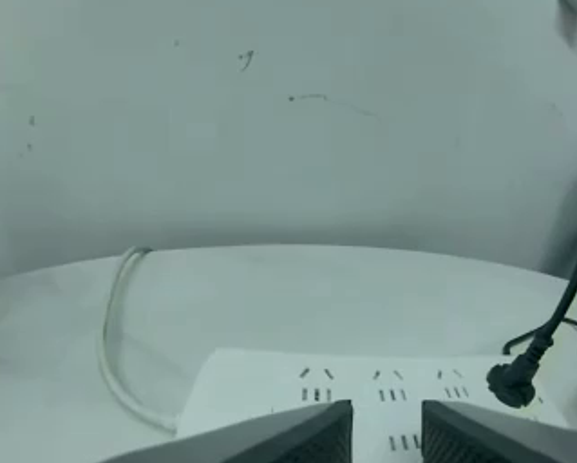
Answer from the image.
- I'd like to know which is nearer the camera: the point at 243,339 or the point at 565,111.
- The point at 243,339 is nearer.
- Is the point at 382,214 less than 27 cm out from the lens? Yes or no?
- no
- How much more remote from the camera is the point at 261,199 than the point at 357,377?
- Roughly 23.0 cm farther from the camera.
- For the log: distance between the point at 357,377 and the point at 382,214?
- They're about 30.9 cm apart.
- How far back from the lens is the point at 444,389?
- Depth: 12.1 cm.
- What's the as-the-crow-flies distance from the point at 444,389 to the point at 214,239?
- Roughly 31.9 cm in a straight line.
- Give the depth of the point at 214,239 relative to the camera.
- About 37.2 cm.
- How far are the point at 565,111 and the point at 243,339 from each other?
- I'd say 73.9 cm.
